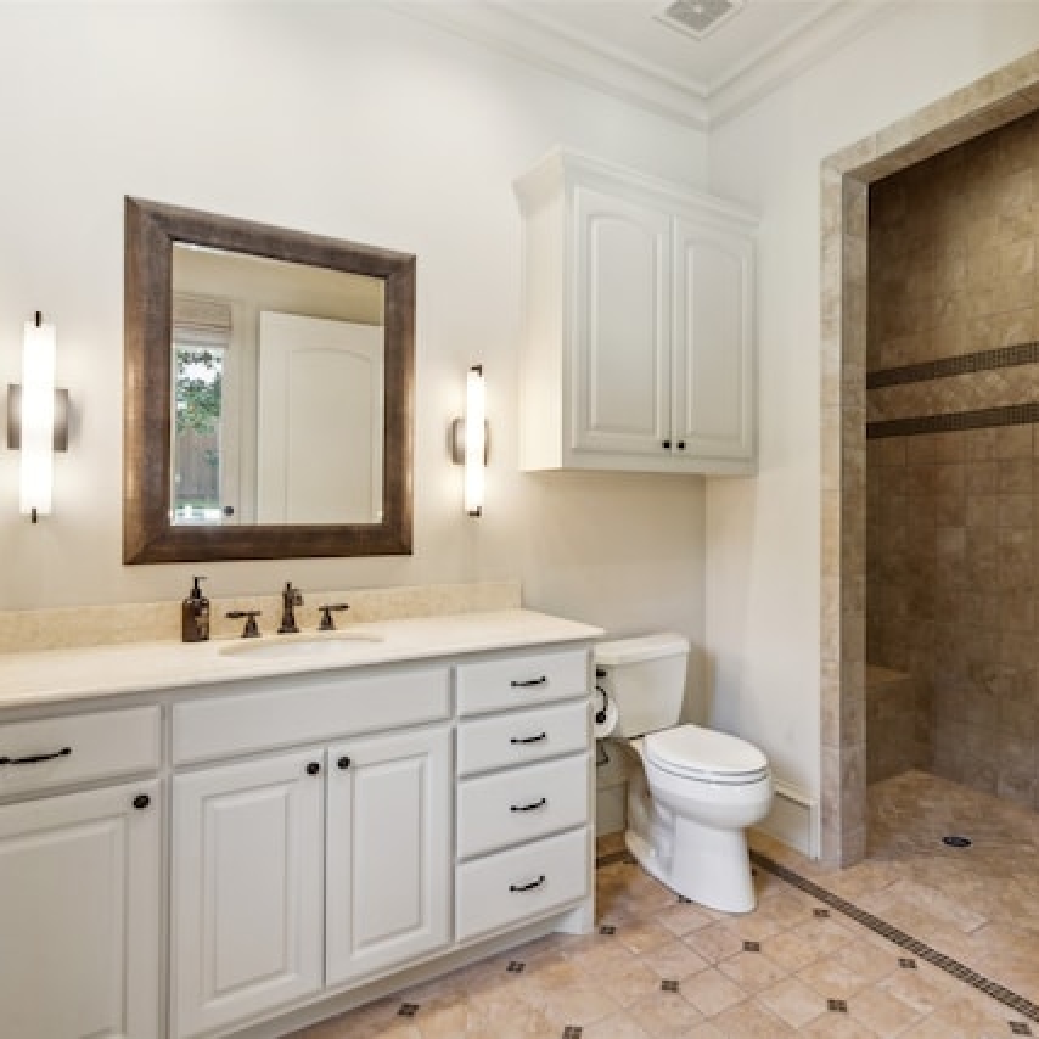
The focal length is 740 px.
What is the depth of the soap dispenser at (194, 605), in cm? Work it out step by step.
Edge pixels: (196, 575), (195, 643)
Real span: about 18.8 cm
Apparent span = sqrt((196 - 195)^2 + (643 - 575)^2) = 68 px
Depth = focal length * real span / apparent span = 740 * 18.8 / 68 = 204.6 cm
